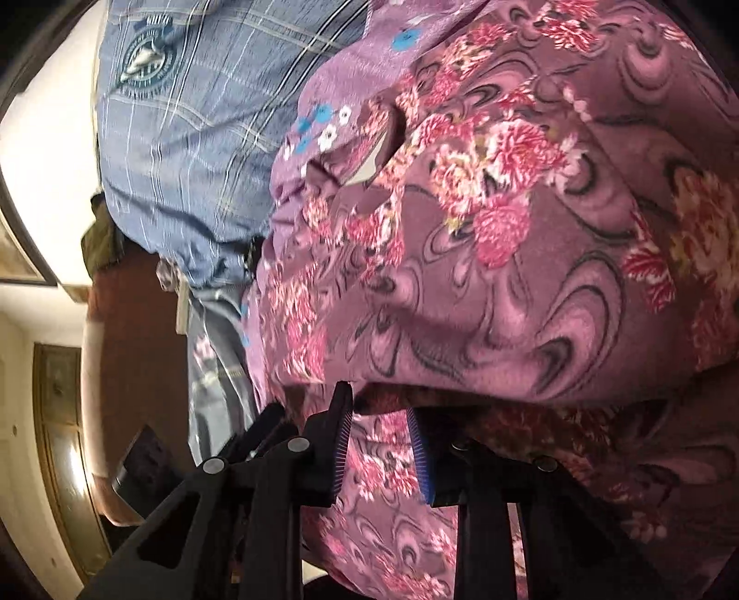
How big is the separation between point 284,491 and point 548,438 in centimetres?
8.2

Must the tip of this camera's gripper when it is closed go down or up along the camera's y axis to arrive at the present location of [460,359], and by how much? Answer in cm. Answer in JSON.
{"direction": "up", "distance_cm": 2.2}

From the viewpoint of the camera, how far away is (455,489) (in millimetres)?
63

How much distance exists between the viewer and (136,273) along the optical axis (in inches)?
24.22

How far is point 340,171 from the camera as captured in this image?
8.04 inches

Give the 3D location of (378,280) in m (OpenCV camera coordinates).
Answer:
(0.002, -0.015, 0.130)

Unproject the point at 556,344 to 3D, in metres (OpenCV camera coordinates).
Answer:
(0.047, 0.008, 0.063)

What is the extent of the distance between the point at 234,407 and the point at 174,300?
454 mm

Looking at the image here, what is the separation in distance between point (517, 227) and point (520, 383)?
0.151 feet

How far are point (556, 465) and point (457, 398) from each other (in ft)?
0.145

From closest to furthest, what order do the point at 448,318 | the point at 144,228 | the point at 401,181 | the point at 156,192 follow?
the point at 448,318, the point at 401,181, the point at 156,192, the point at 144,228

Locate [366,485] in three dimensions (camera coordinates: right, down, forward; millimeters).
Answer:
(-5, 103, 149)

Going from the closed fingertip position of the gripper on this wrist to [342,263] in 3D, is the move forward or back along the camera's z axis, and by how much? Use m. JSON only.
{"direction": "forward", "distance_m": 0.037}

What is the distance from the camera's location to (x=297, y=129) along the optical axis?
0.787ft

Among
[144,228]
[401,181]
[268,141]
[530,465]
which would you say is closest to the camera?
[530,465]

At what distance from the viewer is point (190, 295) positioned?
22.59 inches

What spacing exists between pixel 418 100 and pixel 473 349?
14.0 cm

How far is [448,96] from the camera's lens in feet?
0.349

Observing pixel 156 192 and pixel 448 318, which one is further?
pixel 156 192

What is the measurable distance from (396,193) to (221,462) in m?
0.132

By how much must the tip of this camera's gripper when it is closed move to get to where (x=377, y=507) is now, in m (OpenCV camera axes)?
(0.001, 0.077, 0.010)

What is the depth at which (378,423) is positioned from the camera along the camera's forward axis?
0.448 feet

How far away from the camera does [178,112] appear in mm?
237

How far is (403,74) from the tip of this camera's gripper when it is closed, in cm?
19.7

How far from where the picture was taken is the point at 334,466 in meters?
0.072

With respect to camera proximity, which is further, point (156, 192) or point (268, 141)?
point (156, 192)

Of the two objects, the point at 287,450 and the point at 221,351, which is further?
the point at 221,351
